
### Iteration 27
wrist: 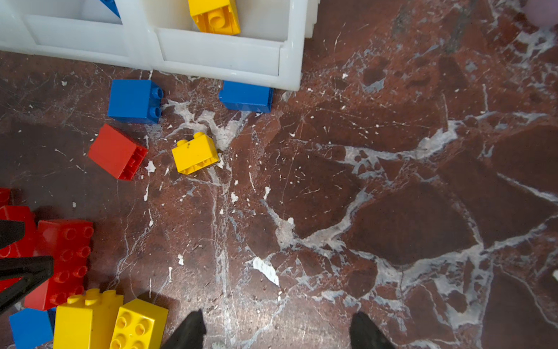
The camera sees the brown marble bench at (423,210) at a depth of 0.183 m.
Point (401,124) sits 0.193 m from the camera.

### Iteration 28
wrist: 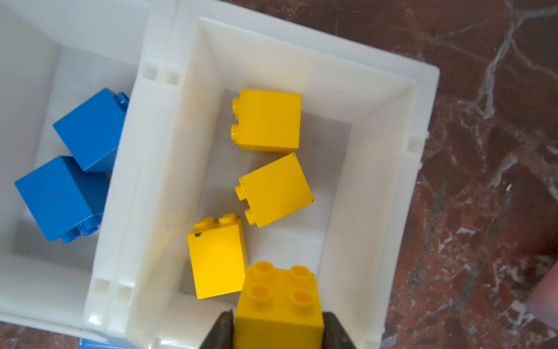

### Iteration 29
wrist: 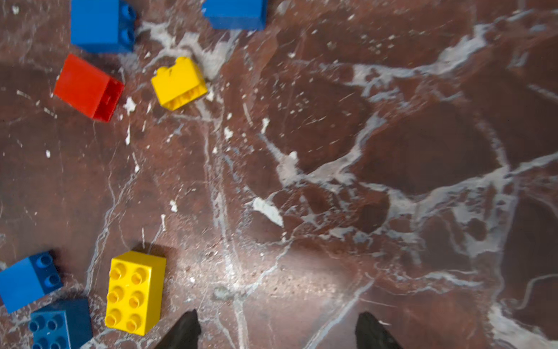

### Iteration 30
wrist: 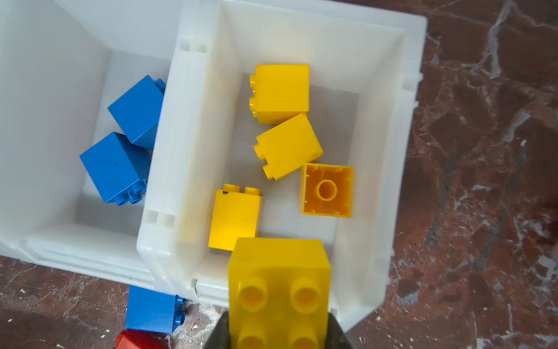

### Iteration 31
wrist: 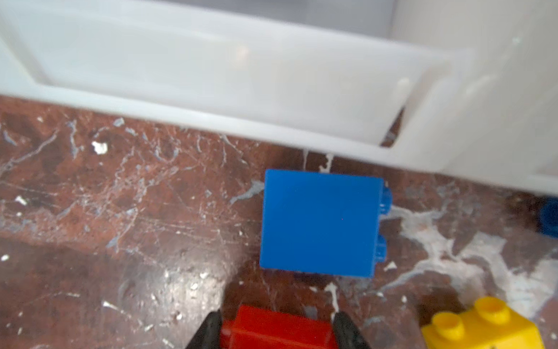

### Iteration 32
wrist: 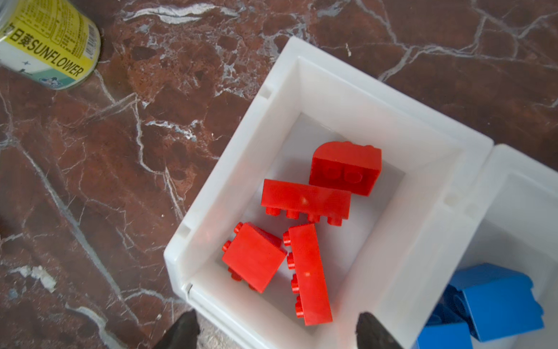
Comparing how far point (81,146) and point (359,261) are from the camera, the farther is point (81,146).
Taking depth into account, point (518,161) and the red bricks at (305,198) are 0.114 m apart.
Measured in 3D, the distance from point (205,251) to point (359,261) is 0.115 m.
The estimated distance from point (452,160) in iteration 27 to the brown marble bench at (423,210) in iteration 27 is 0.041 m.
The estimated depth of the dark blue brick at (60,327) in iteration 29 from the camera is 0.176 m.
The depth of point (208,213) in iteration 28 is 0.178 m.
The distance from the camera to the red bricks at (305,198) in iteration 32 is 0.175 m.
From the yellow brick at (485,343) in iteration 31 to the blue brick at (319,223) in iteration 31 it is 0.067 m.
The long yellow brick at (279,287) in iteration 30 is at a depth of 0.073 m.
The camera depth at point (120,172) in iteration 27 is 0.203 m.
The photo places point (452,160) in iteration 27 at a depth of 0.185 m.
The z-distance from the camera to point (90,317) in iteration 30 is 0.202 m.
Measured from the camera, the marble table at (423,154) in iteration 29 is 0.166 m away.
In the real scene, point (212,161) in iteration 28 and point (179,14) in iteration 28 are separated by 0.093 m, point to point.
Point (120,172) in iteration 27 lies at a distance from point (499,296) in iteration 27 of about 0.302 m.
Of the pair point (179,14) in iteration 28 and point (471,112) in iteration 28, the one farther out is point (471,112) in iteration 28.
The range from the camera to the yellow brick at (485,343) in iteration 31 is 0.080 m.
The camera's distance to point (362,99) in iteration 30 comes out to 0.195 m.
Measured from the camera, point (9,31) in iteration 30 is 0.140 m away.
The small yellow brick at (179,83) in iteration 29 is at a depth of 0.169 m.
